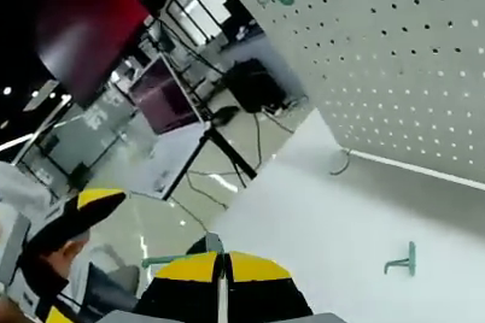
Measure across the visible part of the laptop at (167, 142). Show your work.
True size ≈ 35.8 cm
Edge pixels: (167, 197), (169, 64)
Size in the image = √((169 − 167)² + (197 − 64)²) = 133 px
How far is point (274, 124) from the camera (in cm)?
243.8
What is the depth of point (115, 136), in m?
6.00
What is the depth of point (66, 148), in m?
5.68
